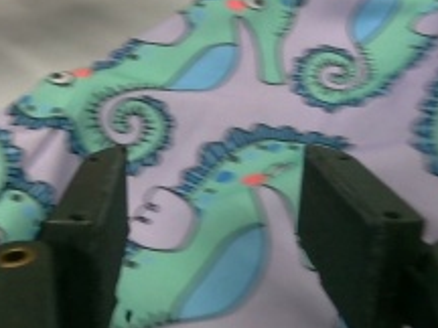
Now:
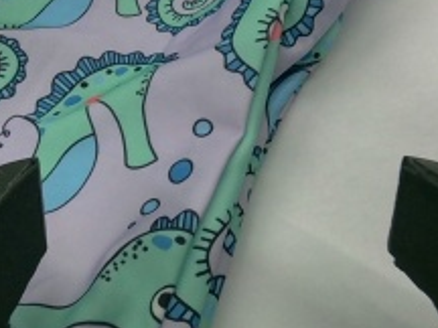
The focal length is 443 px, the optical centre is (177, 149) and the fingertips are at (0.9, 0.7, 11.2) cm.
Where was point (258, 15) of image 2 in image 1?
out of view
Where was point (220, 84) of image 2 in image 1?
[422, 187]
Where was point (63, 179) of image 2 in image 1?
[229, 276]
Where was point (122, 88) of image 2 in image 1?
[286, 170]
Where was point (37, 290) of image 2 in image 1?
out of view
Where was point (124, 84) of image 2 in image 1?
[285, 164]
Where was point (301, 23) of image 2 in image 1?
out of view
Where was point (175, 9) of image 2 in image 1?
[322, 81]
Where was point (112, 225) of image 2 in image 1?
out of view
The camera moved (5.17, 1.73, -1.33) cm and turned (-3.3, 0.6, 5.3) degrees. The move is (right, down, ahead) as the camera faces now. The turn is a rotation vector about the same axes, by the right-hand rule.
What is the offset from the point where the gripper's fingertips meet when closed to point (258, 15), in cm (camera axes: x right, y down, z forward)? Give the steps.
Match in image 1: out of view, so can't triangulate
Estimated depth ≈ 14.4 cm
Right of the camera = (x - centre x) · depth / focal length = (258 - 177) · 14.4 / 443 = 2.6 cm
Down from the camera = (y - centre y) · depth / focal length = (15 - 149) · 14.4 / 443 = -4.4 cm
Offset = (right, down, depth) - fingertips = (2.6, -4.4, 14.4) - (0.9, 0.7, 11.2) = (1.7, -5.1, 3.2) cm
Would the fingertips close on that exact spot? no
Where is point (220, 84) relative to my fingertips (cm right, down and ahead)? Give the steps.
Match in image 1: (422, 187)
Lens distortion: small
Corrected for the turn = (422, 187) rotated by (3.3, -0.6, -5.3) degrees = (417, 139)
Parallax in x = 417 - 220 = 197 px
Pixels from centre = 417 - 177 = 240 px
Depth = (focal length · move right - pixels from centre · move ahead) / parallax = (443 · 5.17 - 240 · (-1.33)) / 197 = (2290.31 - (-319.2)) / 197 = 2609.51 / 197 = 13.2 cm
Right of the camera = (x - centre x) · depth / focal length = (220 - 177) · 13.2 / 443 = 1.3 cm
Down from the camera = (y - centre y) · depth / focal length = (84 - 149) · 13.2 / 443 = -1.9 cm
Offset = (right, down, depth) - fingertips = (1.3, -1.9, 13.2) - (0.9, 0.7, 11.2) = (0.4, -2.6, 2.0) cm
Would the fingertips close on that exact spot? no
